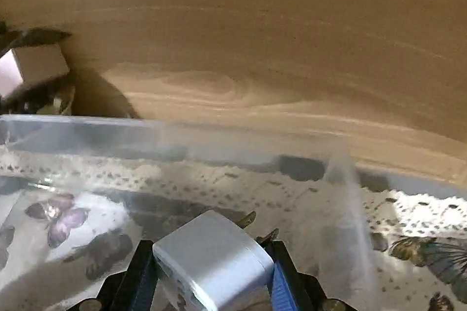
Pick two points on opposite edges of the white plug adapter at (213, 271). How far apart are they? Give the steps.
True span ≈ 3.7 cm
Edges: (179, 227), (241, 308)
Apparent span = √((241 - 179)² + (308 - 227)²) = 102 px
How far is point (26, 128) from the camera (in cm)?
19.5
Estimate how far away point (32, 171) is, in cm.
23.3
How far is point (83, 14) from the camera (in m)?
0.231
